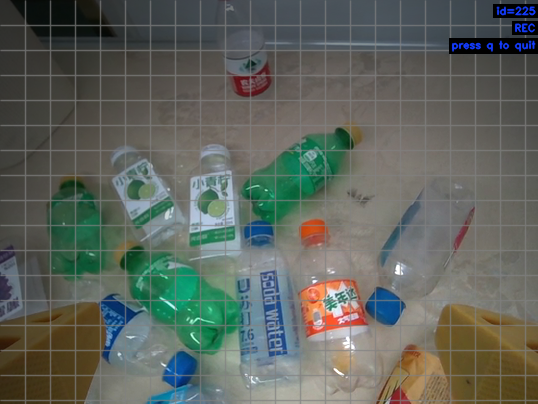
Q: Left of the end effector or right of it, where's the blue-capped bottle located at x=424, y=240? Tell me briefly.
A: My answer: right.
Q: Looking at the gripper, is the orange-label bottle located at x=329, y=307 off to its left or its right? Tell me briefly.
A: Right for the orange-label bottle located at x=329, y=307.
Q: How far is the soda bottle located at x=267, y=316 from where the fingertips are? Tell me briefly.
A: The soda bottle located at x=267, y=316 is 21.2 centimeters away.
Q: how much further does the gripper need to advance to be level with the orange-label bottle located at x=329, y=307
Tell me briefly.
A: Around 14.6 centimeters forward.
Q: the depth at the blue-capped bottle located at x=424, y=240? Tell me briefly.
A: I'd estimate 31.3 centimeters.
